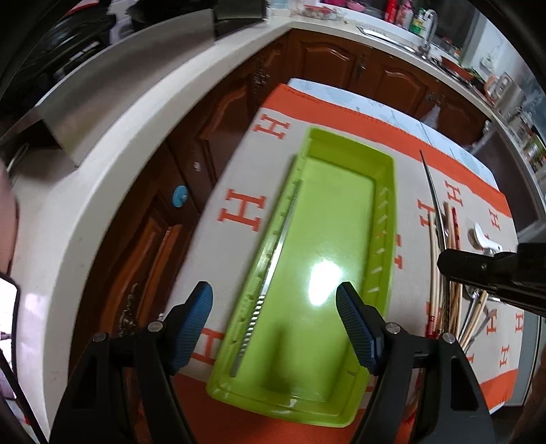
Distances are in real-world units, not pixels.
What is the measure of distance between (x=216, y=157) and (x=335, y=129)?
25.2cm

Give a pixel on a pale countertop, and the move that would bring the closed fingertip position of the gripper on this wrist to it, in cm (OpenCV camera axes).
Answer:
[102,143], offset (-17.6, -12.6, 2.0)

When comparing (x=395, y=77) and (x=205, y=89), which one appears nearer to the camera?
(x=205, y=89)

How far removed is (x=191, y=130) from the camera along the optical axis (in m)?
0.292

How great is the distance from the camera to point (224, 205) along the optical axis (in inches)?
9.15

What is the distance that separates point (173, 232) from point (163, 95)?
0.743 ft

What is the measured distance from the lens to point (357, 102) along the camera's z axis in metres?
0.373

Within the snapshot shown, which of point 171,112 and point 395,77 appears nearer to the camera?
point 171,112

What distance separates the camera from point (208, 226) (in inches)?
8.67

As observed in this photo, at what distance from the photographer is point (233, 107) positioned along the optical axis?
420 mm

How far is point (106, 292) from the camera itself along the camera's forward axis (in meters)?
0.190

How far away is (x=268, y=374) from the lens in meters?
0.162

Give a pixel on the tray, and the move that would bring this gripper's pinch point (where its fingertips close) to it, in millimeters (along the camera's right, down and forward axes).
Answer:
[386,219], offset (124, -48, 74)

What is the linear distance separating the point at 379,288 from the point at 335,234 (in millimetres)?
79

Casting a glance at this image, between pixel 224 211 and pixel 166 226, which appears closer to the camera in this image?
pixel 224 211

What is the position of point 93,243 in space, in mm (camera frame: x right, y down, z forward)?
(-159, 11, 137)

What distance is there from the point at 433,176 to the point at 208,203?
374 mm

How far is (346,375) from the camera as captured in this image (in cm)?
15.1

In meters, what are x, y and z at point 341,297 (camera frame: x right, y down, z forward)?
(0.037, 0.035, 0.104)
